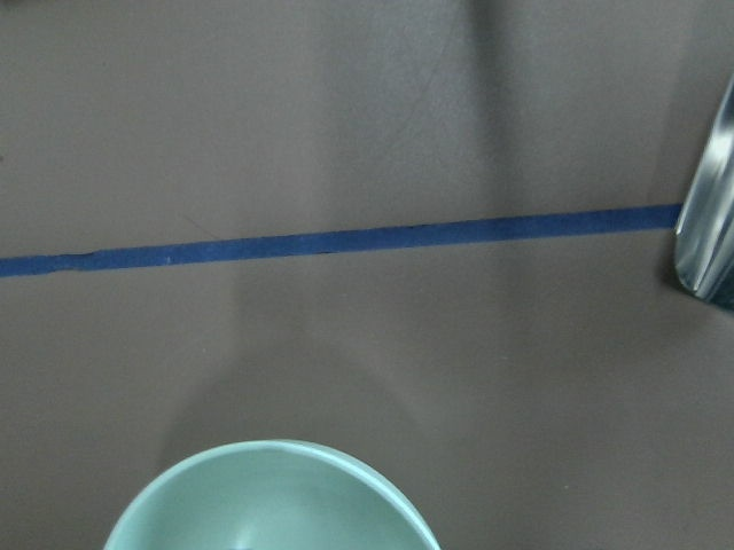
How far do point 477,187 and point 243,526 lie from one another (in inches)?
7.29

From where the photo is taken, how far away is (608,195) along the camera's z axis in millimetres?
228

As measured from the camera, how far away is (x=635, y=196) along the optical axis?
8.90 inches

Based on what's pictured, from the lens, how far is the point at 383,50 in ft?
0.813

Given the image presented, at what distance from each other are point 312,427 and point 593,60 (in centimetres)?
20.6

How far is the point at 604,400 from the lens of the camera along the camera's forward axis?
8.79 inches

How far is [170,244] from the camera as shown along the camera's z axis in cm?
25.8

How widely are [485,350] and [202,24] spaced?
209 millimetres

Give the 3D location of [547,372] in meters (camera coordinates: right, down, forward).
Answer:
(0.077, 0.043, 0.227)

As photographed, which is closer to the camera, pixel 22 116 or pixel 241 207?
pixel 241 207

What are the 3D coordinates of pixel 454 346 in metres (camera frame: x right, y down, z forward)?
(0.038, 0.032, 0.234)

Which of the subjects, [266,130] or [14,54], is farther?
[14,54]

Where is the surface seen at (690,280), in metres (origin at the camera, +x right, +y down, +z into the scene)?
(0.131, 0.003, 0.215)

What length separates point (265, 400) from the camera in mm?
246

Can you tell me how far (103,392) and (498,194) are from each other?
21.0cm

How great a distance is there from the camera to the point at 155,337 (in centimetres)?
25.7

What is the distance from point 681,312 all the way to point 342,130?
6.60 inches

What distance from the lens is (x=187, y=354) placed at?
0.832 feet

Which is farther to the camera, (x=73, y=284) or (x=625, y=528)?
(x=73, y=284)

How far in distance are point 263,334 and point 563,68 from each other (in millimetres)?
181

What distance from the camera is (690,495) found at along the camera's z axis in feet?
0.708
